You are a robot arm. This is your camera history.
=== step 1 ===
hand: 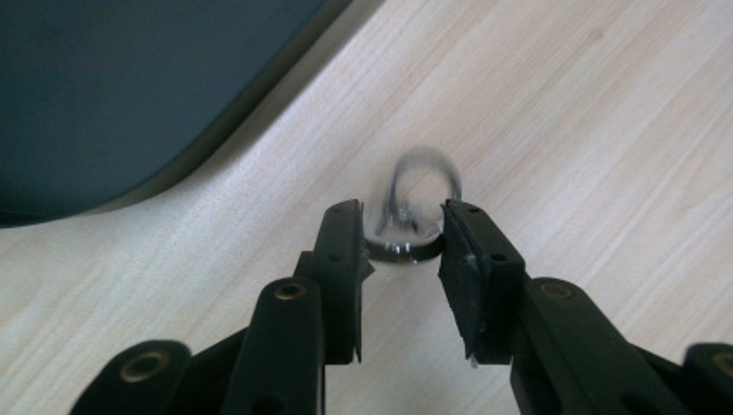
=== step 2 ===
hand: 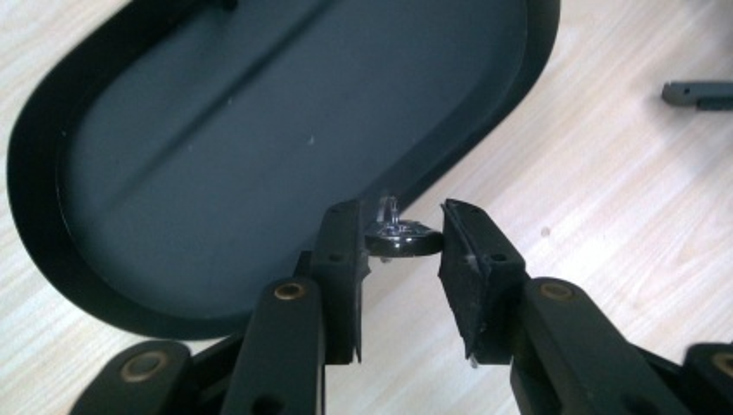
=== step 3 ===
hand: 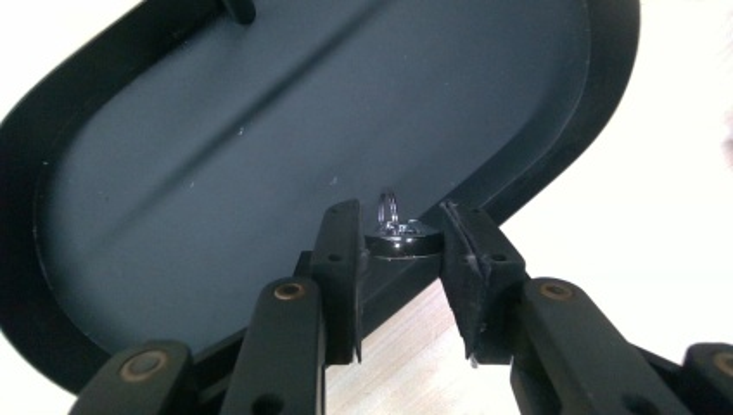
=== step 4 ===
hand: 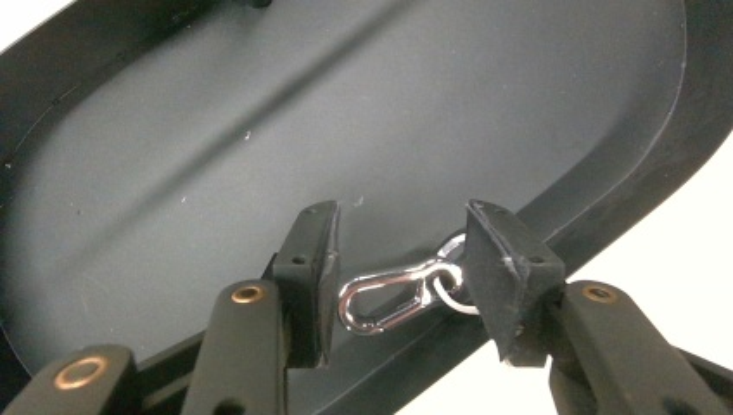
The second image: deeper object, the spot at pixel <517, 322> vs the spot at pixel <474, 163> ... The spot at pixel <474, 163>.
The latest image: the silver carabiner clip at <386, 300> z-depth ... 14.4 cm.
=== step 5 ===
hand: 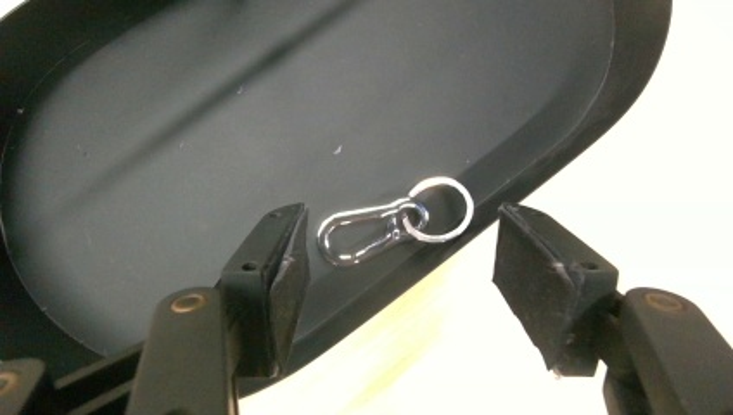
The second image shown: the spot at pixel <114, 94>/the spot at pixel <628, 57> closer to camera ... The spot at pixel <114, 94>.
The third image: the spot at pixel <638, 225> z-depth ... 20.4 cm.
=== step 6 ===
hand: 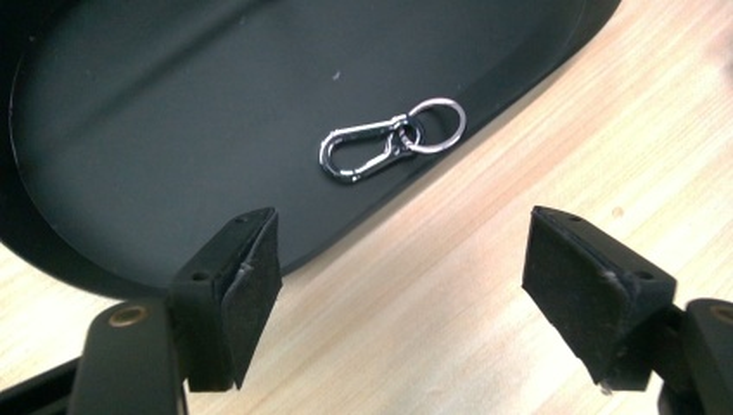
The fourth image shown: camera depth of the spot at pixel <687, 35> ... 15.4 cm.
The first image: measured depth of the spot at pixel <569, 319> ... 6.3 cm.
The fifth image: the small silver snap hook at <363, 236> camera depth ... 16.3 cm.
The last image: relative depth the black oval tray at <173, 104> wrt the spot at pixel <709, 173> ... -3.9 cm.
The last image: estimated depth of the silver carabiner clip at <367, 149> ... 17.2 cm.
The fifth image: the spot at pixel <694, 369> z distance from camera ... 5.3 cm.
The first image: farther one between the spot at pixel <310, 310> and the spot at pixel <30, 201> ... The spot at pixel <30, 201>.
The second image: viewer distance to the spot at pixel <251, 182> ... 20.7 cm.
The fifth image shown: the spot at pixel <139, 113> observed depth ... 15.3 cm.
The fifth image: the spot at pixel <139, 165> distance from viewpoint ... 15.3 cm.
